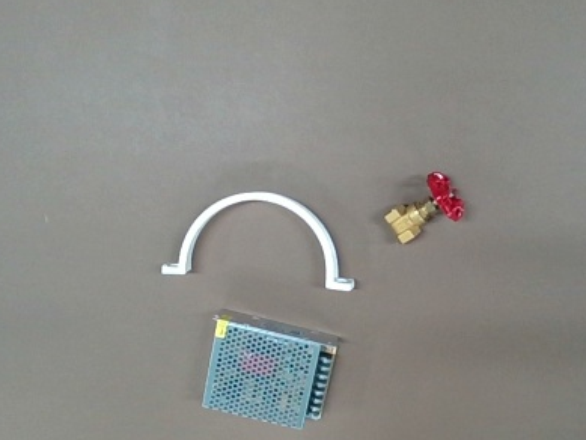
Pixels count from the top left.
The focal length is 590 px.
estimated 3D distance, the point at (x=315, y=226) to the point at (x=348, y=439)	0.24 m
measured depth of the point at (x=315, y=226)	0.59 m
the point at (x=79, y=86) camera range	0.63 m
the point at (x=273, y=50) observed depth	0.60 m
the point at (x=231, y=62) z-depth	0.61 m
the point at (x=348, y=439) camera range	0.63 m
